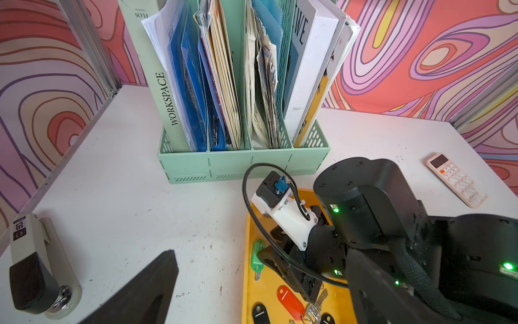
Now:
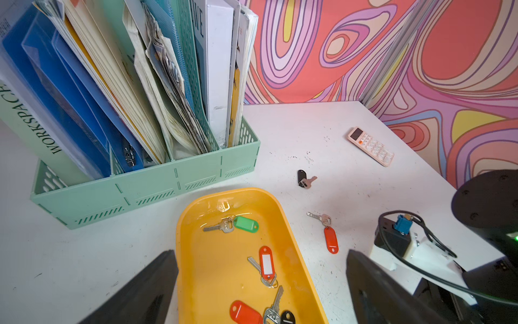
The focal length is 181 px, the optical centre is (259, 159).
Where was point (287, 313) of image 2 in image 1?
[328, 316]
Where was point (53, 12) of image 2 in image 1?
[203, 23]
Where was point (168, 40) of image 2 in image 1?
[274, 46]
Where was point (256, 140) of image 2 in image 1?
[326, 146]
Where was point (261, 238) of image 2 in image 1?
hidden
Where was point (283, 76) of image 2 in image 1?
[362, 83]
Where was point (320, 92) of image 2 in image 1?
[401, 105]
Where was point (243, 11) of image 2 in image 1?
[347, 23]
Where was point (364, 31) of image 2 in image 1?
[481, 41]
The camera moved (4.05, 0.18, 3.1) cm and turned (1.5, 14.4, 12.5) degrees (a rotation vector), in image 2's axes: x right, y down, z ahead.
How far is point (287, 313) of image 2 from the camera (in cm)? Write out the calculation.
In image 1: (328, 316)
Lens distortion: small, but non-square pixels can throw off triangulation
Depth: about 26.6 cm
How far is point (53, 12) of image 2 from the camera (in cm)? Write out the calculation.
In image 1: (203, 23)
Lens distortion: small, but non-square pixels can throw off triangulation
Depth: about 17.5 cm
